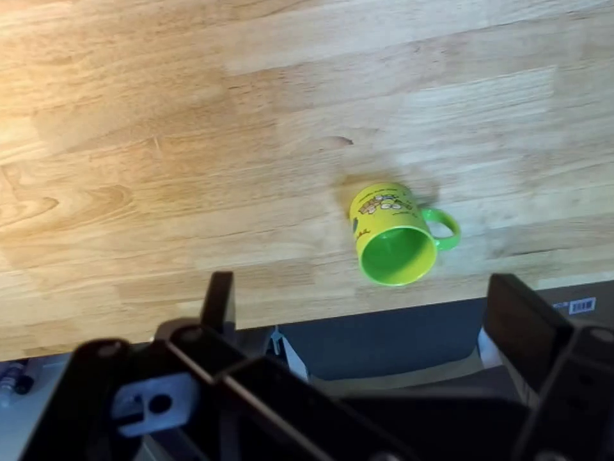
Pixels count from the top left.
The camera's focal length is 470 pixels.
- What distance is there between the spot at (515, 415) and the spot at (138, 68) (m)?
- Roughly 0.496 metres
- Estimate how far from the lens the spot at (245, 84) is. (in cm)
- Roughly 50.3 centimetres
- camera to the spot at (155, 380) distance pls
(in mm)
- Roughly 108 millimetres
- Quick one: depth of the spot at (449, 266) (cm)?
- Roughly 66.3 centimetres
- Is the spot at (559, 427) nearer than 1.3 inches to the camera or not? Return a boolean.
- False
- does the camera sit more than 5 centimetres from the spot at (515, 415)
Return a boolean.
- True
